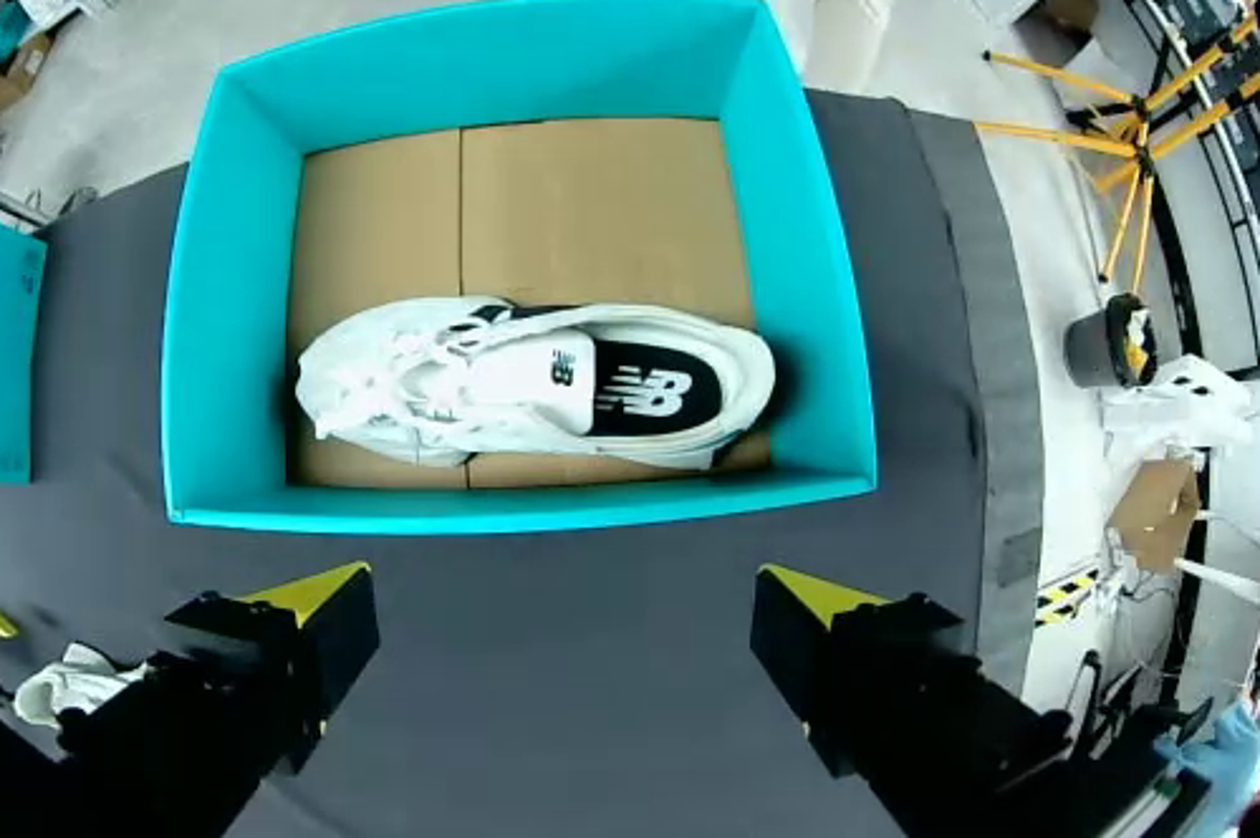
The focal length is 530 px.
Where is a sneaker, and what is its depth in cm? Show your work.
Location: (417, 379)
Edge pixels: (534, 451), (536, 310)
Apparent size = sqrt((536 - 534)**2 + (451 - 310)**2) = 141 px
Physical size ~ 7.3 cm
Distance = focal length * physical size / apparent size = 530 * 7.3 / 141 = 27.4 cm
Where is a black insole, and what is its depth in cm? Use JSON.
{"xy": [655, 389], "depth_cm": 31.3}
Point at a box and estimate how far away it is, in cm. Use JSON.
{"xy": [624, 56], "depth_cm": 31.2}
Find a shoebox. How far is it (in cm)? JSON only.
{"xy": [541, 150], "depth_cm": 38.4}
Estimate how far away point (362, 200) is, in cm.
38.4
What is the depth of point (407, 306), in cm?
32.8
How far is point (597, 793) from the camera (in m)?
0.33
